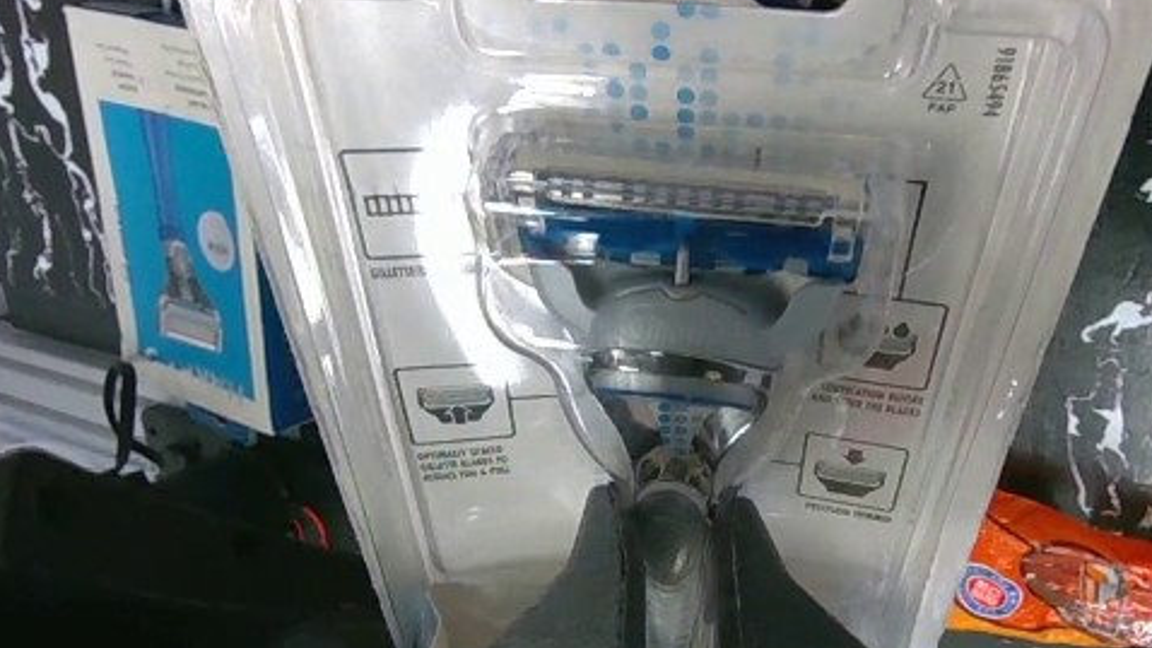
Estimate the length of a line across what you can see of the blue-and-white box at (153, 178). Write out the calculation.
Real size ~ 19.8 cm
Edge pixels: (102, 11), (228, 421)
Apparent size = sqrt((228 - 102)**2 + (421 - 11)**2) = 429 px
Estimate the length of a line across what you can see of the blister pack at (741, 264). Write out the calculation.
Real size ~ 10.4 cm
Edge pixels: (266, 257), (1073, 269)
Apparent size = sqrt((1073 - 266)**2 + (269 - 257)**2) = 807 px
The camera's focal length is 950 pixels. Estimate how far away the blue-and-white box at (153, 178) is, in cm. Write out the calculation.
Depth = focal length * real size / apparent size = 950 * 19.8 / 429 = 43.8 cm
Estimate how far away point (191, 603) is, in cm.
15.8
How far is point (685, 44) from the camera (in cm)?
9.9
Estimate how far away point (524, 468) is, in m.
0.151
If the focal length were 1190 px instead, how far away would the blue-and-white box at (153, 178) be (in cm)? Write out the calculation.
Depth = focal length * real size / apparent size = 1190 * 19.8 / 429 = 54.9 cm
